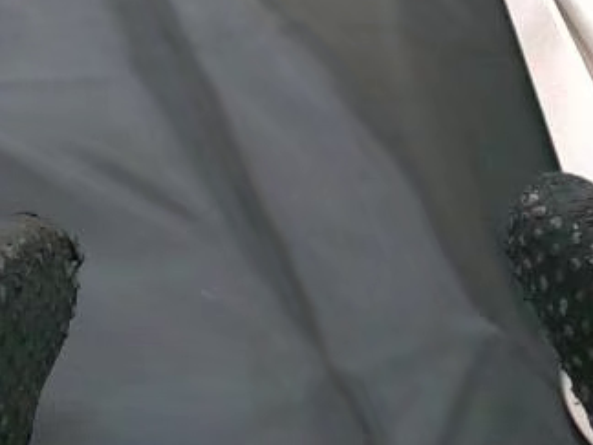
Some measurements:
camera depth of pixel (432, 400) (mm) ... 217
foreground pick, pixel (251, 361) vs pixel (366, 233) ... pixel (251, 361)
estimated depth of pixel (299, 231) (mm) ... 262
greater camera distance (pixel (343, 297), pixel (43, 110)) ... pixel (43, 110)
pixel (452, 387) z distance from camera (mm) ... 221
